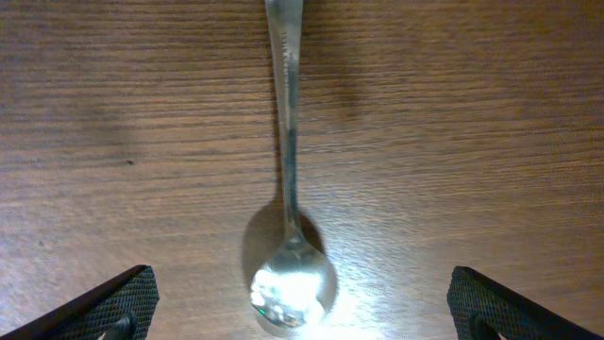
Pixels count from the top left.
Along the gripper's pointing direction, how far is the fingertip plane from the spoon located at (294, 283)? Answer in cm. 3.7
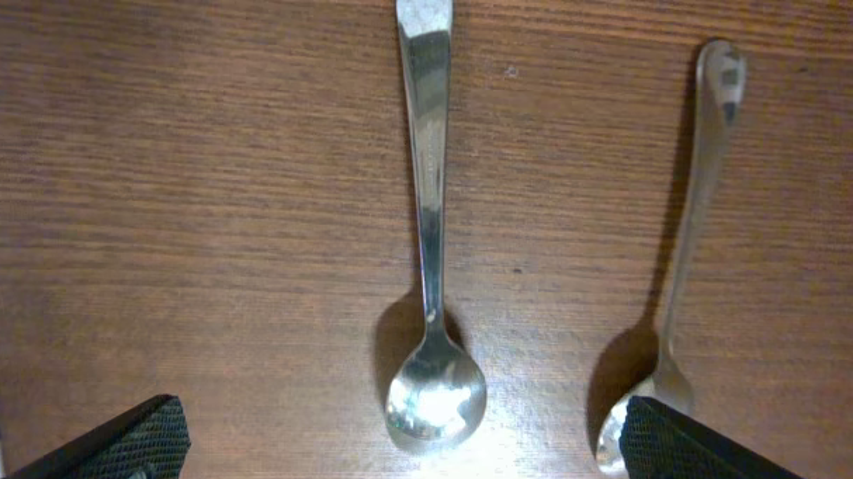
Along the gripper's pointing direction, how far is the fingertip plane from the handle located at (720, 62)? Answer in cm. 11.4
